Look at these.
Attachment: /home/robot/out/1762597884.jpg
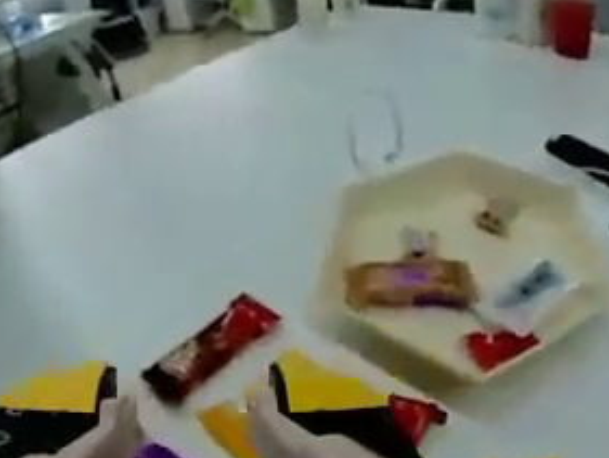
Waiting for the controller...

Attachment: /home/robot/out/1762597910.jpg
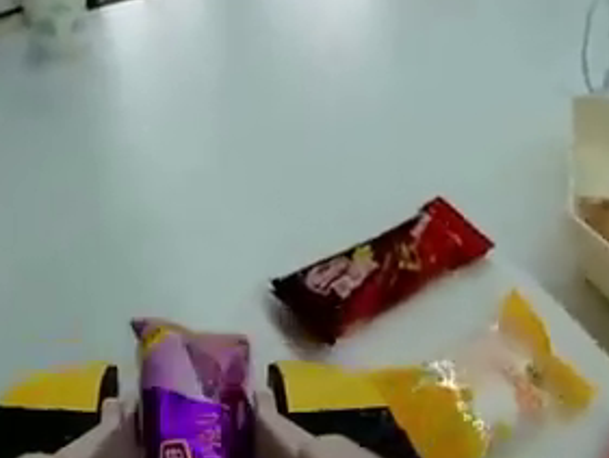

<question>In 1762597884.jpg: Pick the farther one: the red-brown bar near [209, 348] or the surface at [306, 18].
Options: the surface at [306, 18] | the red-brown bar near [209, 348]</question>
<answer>the surface at [306, 18]</answer>
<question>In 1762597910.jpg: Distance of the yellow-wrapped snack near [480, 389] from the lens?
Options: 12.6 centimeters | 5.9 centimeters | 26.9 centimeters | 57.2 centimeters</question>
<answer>12.6 centimeters</answer>
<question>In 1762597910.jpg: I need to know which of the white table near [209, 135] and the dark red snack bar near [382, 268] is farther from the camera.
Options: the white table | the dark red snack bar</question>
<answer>the white table</answer>
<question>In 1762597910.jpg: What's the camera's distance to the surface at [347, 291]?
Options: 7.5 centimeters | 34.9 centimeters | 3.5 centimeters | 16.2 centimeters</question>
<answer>16.2 centimeters</answer>
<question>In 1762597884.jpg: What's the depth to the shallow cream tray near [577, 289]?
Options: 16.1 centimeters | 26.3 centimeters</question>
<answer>26.3 centimeters</answer>
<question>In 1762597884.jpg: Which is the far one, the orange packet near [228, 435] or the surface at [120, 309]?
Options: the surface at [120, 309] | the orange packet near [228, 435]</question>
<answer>the surface at [120, 309]</answer>
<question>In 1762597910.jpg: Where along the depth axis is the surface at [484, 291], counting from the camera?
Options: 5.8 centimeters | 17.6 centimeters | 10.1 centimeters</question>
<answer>17.6 centimeters</answer>
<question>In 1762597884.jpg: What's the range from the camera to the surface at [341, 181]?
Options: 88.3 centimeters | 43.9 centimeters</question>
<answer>43.9 centimeters</answer>
